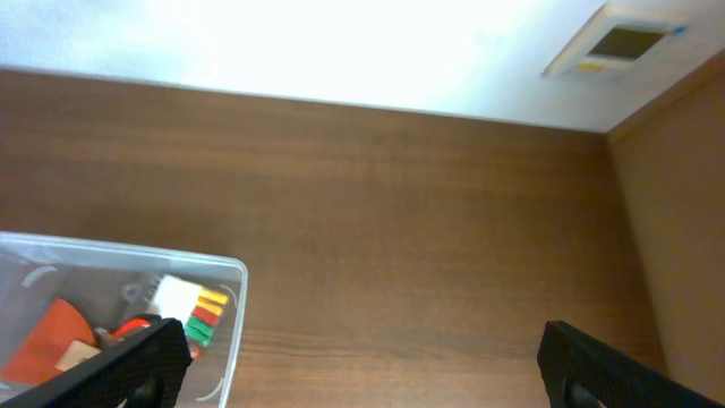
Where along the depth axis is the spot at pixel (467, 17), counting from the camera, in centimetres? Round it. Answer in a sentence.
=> Measured from the camera, the spot at pixel (467, 17) is 49 centimetres away.
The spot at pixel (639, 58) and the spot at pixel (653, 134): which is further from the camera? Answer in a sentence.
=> Comparing how far the spot at pixel (639, 58) and the spot at pixel (653, 134) are from the camera, the farther is the spot at pixel (653, 134).
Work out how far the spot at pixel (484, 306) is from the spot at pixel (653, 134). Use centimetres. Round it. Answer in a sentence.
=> The straight-line distance between the spot at pixel (484, 306) and the spot at pixel (653, 134) is 45 centimetres.
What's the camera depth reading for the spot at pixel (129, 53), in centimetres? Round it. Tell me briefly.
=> The spot at pixel (129, 53) sits 56 centimetres from the camera.
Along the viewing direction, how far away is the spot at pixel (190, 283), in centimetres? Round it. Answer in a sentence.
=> The spot at pixel (190, 283) is at a depth of 48 centimetres.
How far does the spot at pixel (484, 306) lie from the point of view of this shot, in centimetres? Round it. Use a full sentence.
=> The distance between the camera and the spot at pixel (484, 306) comes out to 57 centimetres.
